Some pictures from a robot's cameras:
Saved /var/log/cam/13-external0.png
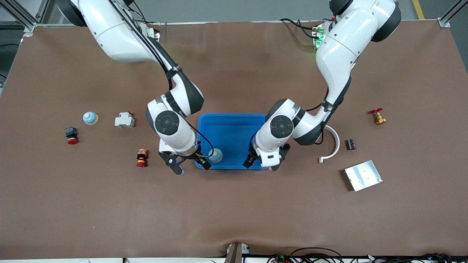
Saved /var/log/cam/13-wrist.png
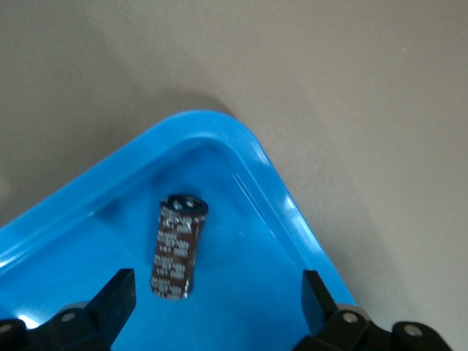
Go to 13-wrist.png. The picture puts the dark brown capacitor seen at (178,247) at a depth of 167 mm.
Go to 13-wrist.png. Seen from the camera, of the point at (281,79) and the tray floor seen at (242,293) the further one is the tray floor seen at (242,293).
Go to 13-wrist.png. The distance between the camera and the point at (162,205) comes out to 163 mm.
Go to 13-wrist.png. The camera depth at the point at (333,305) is 116 mm.
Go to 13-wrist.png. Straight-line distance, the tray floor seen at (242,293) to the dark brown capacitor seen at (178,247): 79 mm.
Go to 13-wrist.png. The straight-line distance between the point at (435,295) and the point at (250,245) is 167 mm.
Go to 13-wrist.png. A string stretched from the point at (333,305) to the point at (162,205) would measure 102 mm.
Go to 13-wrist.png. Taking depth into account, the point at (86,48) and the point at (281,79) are 112 mm apart.
